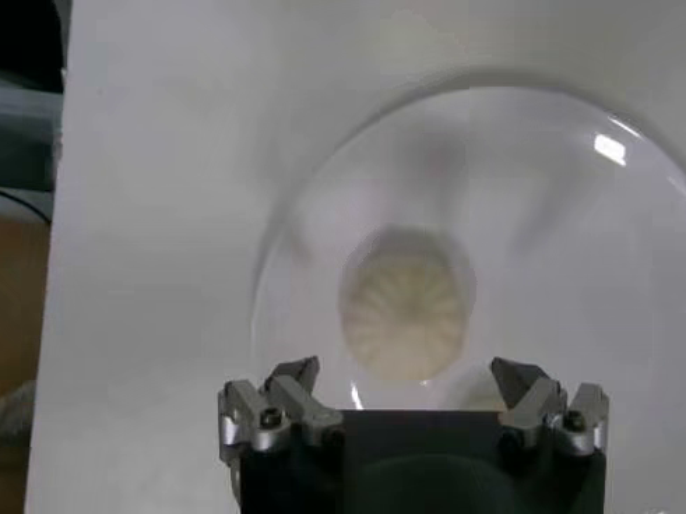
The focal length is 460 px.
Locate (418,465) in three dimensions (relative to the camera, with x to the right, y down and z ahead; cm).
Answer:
(2.3, 6.2, 13.5)

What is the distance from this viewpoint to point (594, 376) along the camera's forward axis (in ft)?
0.985

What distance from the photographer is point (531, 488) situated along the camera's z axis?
0.418 feet

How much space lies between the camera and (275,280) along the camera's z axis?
290mm

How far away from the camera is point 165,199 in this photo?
308mm

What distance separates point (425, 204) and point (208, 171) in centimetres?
14.3

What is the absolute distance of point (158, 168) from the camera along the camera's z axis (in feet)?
1.009

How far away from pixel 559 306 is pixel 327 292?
158 mm

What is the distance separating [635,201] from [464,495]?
25.9 cm

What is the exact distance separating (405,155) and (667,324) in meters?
0.217

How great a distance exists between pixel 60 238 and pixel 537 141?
0.316 meters

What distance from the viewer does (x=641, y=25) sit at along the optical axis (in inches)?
11.64

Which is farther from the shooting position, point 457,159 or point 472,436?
point 457,159

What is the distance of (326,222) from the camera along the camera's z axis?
0.959ft

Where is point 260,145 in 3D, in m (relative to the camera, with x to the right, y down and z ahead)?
(-0.053, -0.073, 0.306)

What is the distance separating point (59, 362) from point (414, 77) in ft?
0.973

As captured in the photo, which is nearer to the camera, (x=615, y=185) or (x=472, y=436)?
(x=472, y=436)

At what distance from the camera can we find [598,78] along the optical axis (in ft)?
0.977

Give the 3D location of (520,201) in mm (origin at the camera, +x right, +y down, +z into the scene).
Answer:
(119, -37, 297)

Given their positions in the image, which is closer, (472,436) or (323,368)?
(472,436)

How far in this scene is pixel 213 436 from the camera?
30.9 cm
